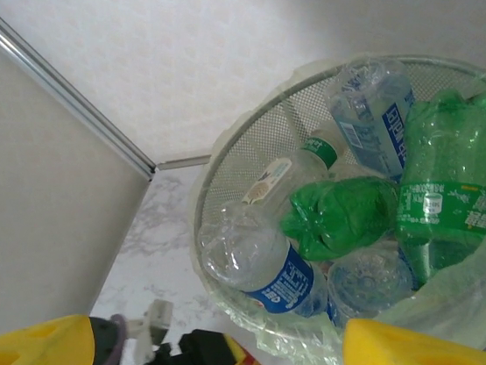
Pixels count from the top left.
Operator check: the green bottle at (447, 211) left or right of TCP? Should be right.
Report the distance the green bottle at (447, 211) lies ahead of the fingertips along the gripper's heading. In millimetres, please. The green bottle at (447, 211): 135 millimetres.
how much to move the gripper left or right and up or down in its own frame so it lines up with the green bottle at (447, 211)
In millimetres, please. The gripper should go 151 millimetres to the right and 29 millimetres down.
